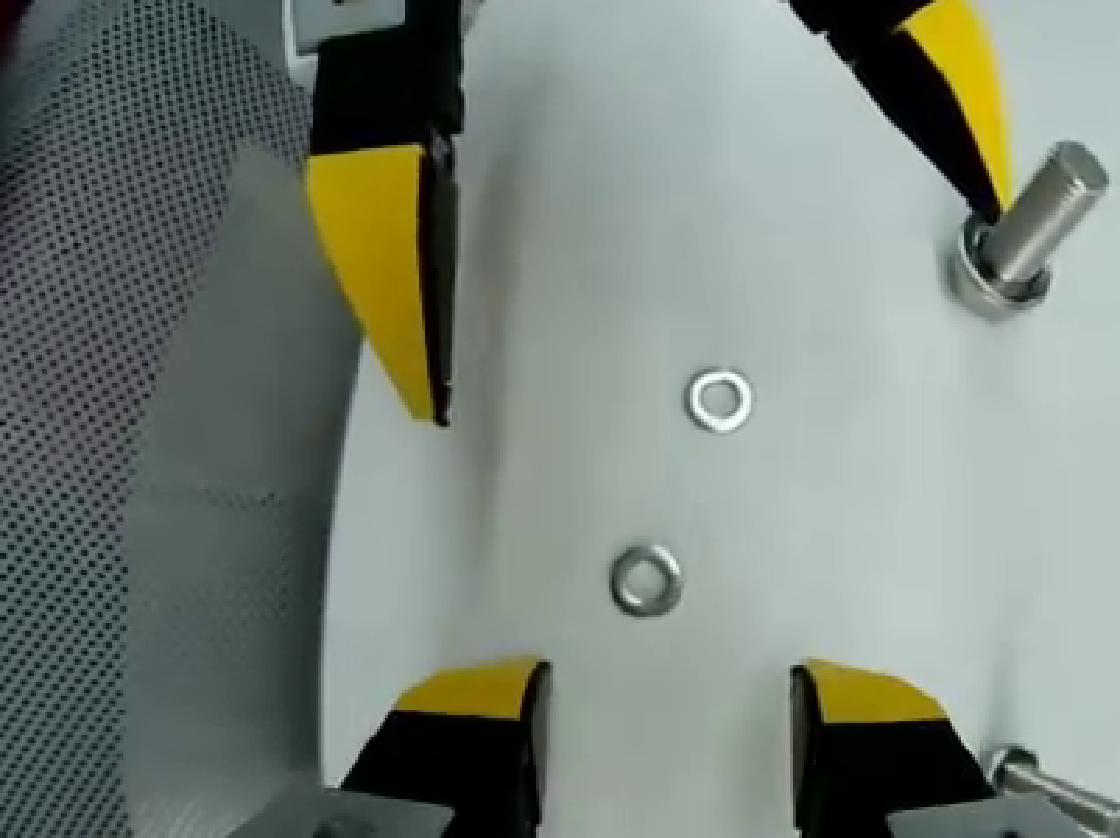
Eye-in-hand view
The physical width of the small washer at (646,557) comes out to 20 mm.
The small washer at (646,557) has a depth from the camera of 157 mm.
